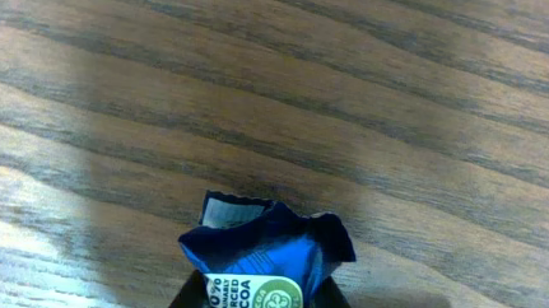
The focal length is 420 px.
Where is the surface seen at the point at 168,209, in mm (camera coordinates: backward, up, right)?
(-96, -13, -25)

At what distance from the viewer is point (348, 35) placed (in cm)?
9.0

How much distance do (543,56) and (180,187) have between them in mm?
87

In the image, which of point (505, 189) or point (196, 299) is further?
point (505, 189)

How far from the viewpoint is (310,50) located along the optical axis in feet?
0.294

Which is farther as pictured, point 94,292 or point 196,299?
point 94,292

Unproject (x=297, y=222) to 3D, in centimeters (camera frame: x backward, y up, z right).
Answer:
(-8.0, -1.3, 0.4)

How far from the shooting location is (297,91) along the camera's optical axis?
0.092 meters

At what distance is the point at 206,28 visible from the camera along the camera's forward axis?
8.7 cm

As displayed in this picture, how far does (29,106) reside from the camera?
8.7 cm

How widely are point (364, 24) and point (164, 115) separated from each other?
4.8 centimetres

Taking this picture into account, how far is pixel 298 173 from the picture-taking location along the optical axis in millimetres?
96

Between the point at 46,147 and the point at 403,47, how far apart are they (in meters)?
0.082

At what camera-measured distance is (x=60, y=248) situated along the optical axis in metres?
0.096

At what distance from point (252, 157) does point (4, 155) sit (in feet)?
0.183

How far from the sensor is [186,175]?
0.308 ft

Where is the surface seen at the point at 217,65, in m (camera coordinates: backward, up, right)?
(-0.089, 0.019, -0.013)

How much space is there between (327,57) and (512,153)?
0.164ft

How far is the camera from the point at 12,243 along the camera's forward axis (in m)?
0.094

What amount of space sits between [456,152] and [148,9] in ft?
0.250
